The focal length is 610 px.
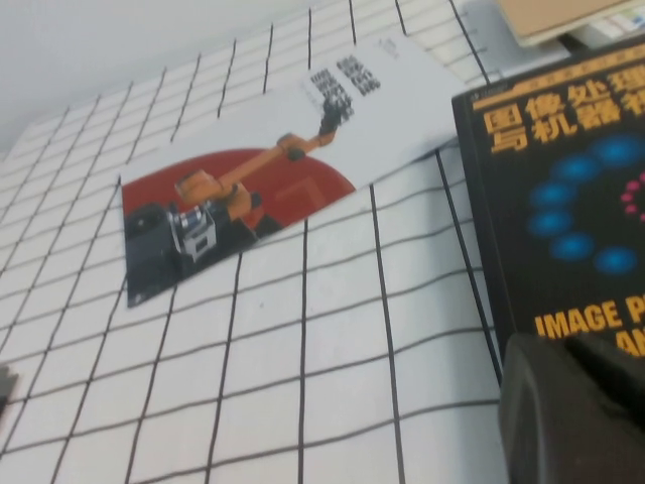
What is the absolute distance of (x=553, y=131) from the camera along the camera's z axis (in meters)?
0.33

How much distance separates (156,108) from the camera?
0.67m

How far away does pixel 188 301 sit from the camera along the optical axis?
0.40 meters

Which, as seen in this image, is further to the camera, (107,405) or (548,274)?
(107,405)

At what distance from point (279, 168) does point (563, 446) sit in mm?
410

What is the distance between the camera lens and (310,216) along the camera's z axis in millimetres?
411

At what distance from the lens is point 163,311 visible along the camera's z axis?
0.40m

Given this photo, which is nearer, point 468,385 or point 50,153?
point 468,385

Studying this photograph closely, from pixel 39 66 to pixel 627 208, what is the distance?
2.365 ft

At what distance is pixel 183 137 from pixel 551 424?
54.6 cm

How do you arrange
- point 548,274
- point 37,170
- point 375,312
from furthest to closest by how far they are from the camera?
point 37,170 > point 375,312 > point 548,274

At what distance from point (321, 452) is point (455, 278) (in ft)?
0.37

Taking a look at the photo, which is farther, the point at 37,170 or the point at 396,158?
the point at 37,170

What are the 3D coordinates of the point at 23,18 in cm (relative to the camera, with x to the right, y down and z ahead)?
(-34.4, -27.2, 72.4)

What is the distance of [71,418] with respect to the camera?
35.8 cm

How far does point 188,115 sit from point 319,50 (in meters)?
0.15

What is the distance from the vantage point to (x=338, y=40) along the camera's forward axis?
0.61 m

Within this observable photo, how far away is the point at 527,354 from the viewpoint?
0.10 meters

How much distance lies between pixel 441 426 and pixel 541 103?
7.68 inches

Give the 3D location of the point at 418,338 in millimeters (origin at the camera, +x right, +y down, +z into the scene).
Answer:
(51, 44, 302)

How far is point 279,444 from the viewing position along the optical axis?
289 mm

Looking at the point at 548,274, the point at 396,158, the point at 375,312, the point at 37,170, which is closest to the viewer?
the point at 548,274

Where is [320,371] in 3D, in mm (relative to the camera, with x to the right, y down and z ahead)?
(2, 62, 311)
